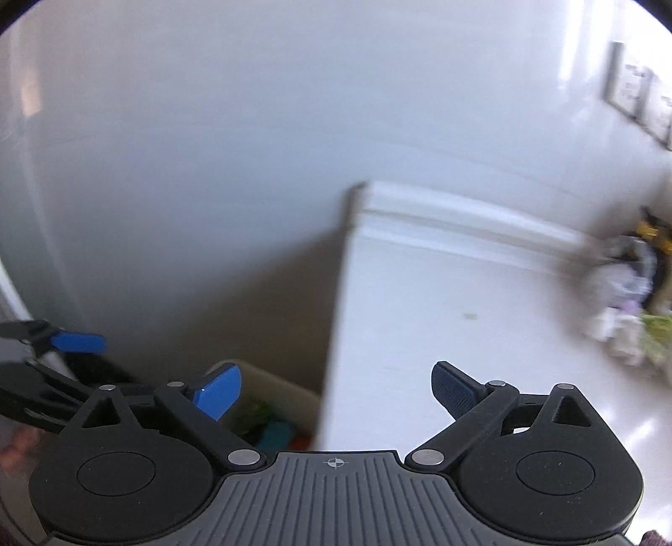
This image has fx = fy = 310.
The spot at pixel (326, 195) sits 361 millimetres from the camera.
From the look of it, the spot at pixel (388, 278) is 313 millimetres from the camera.
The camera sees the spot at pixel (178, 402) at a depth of 75 millimetres.
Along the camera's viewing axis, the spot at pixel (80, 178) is 367 millimetres out.
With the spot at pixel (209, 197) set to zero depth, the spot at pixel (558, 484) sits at -340 millimetres.
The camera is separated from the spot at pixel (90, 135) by 317 millimetres.
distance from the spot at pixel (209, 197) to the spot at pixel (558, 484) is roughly 435 millimetres
